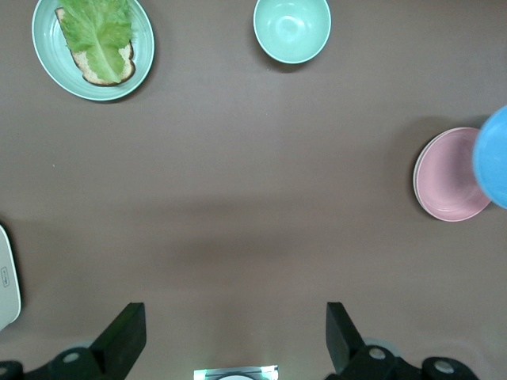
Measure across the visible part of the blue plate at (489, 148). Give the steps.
Real span ≈ 14.9 cm
Edges: (489, 117), (489, 198)
Apparent span = 198 - 117 = 81 px
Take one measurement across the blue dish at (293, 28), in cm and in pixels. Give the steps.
Real span ≈ 13.0 cm
Edges: (255, 32), (329, 32)
Apparent span = 329 - 255 = 74 px
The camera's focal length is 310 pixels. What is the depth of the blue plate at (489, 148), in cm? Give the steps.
Distance from the camera = focal length · real span / apparent span = 310 · 14.9 / 81 = 57.0 cm
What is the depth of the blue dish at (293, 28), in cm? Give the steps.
Distance from the camera = focal length · real span / apparent span = 310 · 13.0 / 74 = 54.5 cm
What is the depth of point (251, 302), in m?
0.678
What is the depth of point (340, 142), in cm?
62.4
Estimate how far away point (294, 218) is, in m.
0.647
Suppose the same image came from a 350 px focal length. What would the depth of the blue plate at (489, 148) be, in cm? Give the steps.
Distance from the camera = focal length · real span / apparent span = 350 · 14.9 / 81 = 64.4 cm
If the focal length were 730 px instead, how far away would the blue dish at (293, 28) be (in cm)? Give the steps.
Distance from the camera = focal length · real span / apparent span = 730 · 13.0 / 74 = 128.2 cm
